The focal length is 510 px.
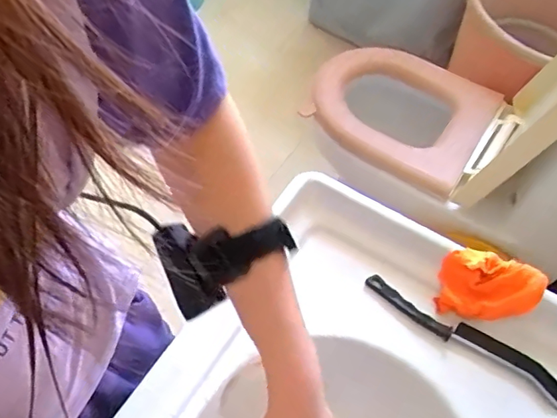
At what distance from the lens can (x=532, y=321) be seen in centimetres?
53.6

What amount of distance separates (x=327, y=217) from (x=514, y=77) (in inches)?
37.79

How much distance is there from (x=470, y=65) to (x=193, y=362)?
118.8 cm

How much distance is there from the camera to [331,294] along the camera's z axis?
583 mm

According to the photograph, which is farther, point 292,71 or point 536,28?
point 536,28

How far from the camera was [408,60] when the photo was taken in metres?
1.280

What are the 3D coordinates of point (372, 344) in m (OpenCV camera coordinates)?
(0.103, 0.146, 0.551)

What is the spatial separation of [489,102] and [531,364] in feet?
2.742

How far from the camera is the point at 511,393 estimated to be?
1.695 ft

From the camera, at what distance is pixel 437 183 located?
1.051 m

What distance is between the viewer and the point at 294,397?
0.339 m

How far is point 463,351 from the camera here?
54.0cm

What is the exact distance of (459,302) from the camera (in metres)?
0.550

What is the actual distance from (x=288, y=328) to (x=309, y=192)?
30.4 cm

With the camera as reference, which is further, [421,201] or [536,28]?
[536,28]

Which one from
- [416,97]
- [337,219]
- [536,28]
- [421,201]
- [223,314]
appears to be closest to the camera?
[223,314]

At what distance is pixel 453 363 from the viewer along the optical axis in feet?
1.755

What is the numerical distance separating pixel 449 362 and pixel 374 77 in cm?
90.4

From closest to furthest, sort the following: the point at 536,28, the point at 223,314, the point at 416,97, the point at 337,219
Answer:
the point at 223,314, the point at 337,219, the point at 416,97, the point at 536,28

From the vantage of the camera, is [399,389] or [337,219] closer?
[399,389]

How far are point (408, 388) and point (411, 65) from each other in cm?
94.4

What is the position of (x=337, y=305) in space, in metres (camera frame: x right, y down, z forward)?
(0.067, 0.109, 0.576)

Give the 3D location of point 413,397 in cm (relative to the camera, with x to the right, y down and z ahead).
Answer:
(14.0, 19.4, 52.3)
